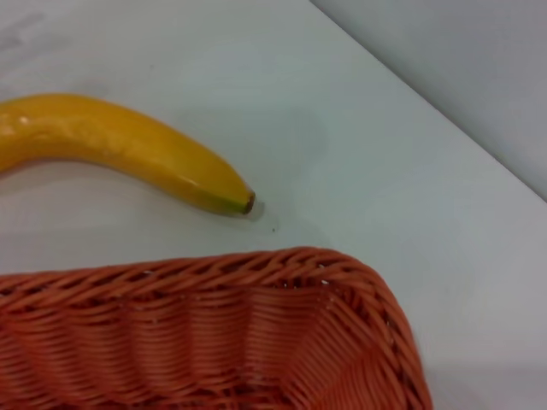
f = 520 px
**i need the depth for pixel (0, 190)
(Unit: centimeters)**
Roughly 31.6cm.

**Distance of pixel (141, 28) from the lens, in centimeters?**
I'd estimate 39.2cm.

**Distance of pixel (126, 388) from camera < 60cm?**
Yep

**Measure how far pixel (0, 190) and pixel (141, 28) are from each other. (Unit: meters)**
Close to 0.159m.

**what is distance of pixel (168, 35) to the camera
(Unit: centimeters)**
I'd estimate 39.0cm.

